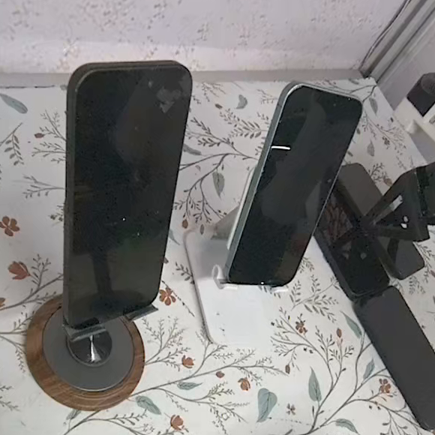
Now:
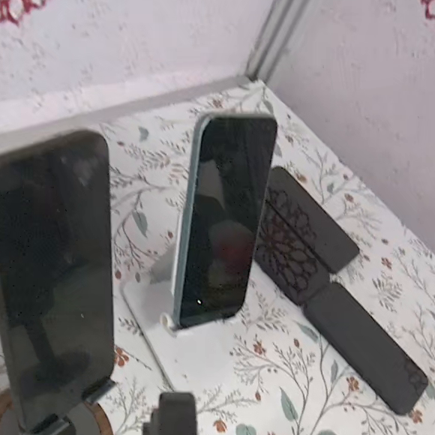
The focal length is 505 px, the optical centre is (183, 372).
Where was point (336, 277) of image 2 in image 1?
[396, 283]
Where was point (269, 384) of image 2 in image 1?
[301, 362]
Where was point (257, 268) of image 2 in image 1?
[318, 252]
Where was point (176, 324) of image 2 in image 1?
[225, 277]
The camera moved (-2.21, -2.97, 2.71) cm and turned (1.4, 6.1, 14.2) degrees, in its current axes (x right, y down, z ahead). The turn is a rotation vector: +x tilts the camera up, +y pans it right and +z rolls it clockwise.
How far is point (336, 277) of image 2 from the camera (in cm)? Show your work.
Same point in image 1: (396, 283)
Lens distortion: small, but non-square pixels can throw off triangulation
Estimated depth: about 58.3 cm
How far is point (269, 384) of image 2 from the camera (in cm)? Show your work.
Same point in image 1: (301, 362)
Lens distortion: small
Corrected for the turn = (301, 362) rotated by (-1.4, -6.1, -14.2) degrees = (242, 353)
Disparity in y = 353 - 384 = -31 px
Pixels from centre = 353 - 372 = -19 px
Depth = (focal length * move down - pixels from centre * move ahead) / disparity = (505 * (-2.97) - (-19) * 2.71) / (-31) = (-1499.85 - (-51.49)) / (-31) = -1448.36 / (-31) = 46.7 cm
